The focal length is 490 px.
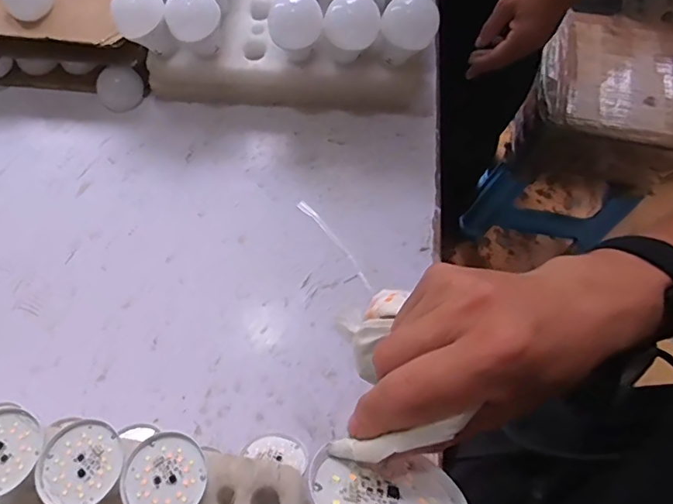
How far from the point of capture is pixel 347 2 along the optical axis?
56.4 cm

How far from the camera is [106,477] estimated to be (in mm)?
358

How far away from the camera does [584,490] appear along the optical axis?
308 mm

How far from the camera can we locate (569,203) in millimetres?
1464

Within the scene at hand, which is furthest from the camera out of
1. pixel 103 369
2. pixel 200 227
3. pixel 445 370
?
pixel 200 227

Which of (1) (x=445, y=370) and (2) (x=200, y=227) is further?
(2) (x=200, y=227)

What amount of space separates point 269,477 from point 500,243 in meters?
1.168

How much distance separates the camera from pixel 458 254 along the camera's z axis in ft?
4.584

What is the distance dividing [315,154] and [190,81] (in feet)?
0.655

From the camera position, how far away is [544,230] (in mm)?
1303

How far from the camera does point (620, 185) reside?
1.100 m

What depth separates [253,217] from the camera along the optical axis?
0.628m

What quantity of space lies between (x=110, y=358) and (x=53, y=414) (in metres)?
0.084

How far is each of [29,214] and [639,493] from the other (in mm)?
686

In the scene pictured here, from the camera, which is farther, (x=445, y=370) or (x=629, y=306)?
(x=629, y=306)

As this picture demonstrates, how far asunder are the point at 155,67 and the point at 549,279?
58.4cm

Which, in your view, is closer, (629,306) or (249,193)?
(629,306)

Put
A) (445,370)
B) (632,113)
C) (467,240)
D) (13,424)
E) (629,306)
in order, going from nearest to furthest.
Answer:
(445,370), (629,306), (13,424), (632,113), (467,240)

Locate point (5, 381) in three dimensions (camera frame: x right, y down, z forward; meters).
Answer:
(-0.388, 0.152, 0.538)

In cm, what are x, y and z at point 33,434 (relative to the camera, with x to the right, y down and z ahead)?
(-24.3, 14.7, 37.1)

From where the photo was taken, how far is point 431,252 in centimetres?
62.1

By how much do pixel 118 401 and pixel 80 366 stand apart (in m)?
0.066

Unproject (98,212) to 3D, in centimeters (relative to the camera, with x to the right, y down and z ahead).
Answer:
(-31.9, -5.3, 62.3)
